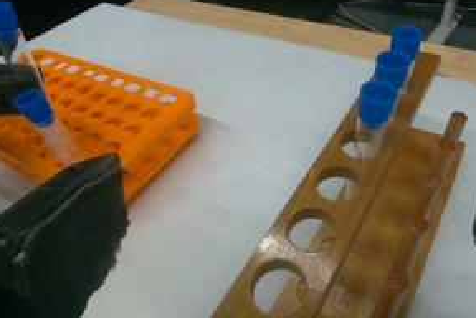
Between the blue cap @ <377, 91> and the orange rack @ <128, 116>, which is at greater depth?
The orange rack.
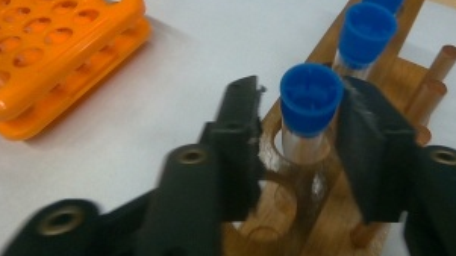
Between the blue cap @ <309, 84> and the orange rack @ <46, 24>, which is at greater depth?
The orange rack.
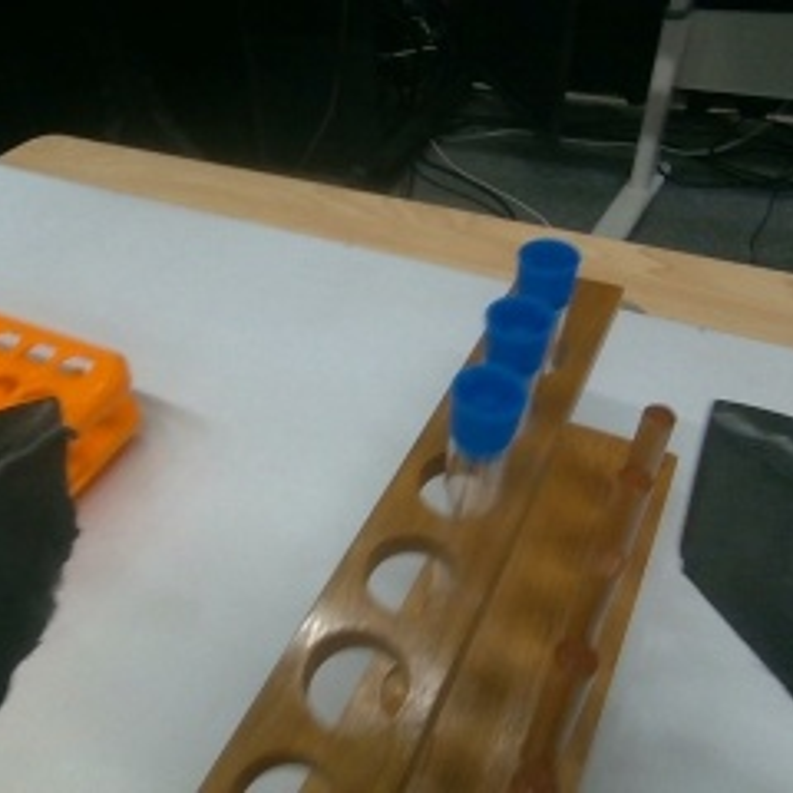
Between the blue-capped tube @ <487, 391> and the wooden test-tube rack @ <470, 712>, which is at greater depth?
The wooden test-tube rack.
